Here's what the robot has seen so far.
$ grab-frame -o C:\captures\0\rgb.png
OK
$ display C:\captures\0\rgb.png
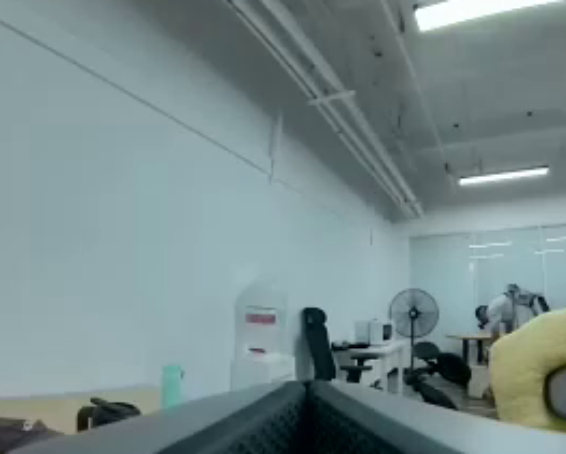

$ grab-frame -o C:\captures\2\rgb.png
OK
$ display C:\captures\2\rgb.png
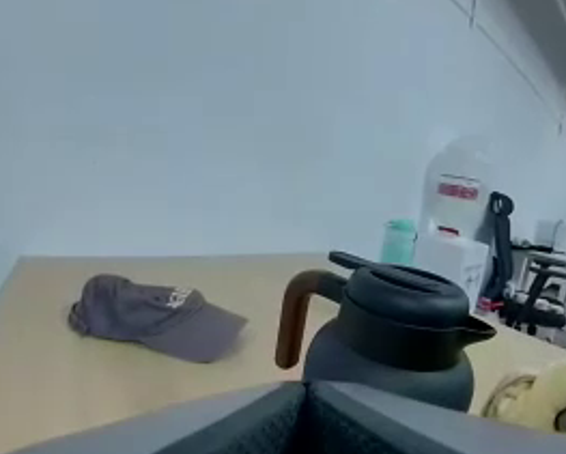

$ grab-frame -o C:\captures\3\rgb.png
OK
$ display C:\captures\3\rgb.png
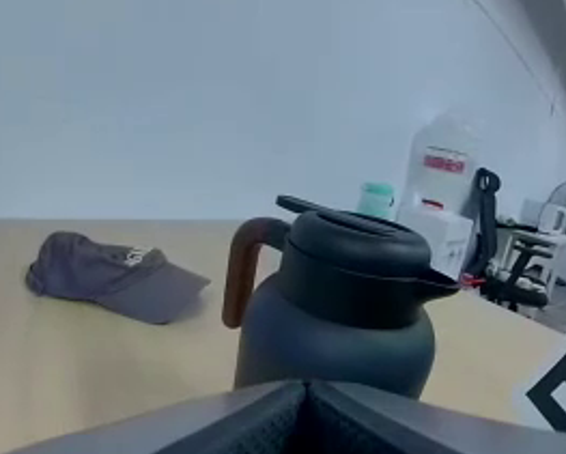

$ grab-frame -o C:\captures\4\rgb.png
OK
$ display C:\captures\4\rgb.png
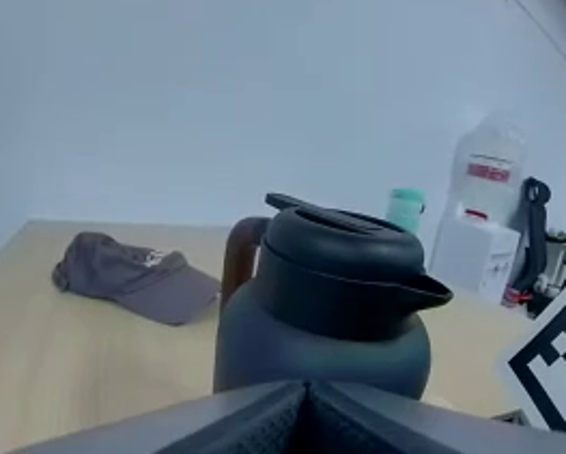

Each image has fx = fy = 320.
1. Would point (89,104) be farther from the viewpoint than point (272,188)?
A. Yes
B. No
B
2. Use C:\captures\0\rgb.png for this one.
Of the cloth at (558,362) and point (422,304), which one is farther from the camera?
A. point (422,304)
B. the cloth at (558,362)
A
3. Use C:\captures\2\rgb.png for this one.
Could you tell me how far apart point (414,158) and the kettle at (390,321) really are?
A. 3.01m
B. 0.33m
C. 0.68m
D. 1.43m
D
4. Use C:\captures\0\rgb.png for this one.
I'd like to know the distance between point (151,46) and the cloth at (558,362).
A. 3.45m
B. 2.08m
B
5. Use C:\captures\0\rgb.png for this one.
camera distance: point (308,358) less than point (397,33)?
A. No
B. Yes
A
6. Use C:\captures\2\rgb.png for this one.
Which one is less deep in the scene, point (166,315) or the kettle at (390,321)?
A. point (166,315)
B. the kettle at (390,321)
B
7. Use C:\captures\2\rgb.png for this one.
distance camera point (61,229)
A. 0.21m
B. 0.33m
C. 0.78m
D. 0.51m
C
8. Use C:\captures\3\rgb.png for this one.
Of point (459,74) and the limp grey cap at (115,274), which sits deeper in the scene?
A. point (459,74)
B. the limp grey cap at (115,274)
A
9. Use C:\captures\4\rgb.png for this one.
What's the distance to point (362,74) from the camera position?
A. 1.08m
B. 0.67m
A
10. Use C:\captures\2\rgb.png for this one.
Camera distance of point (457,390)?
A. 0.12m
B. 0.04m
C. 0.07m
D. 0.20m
D
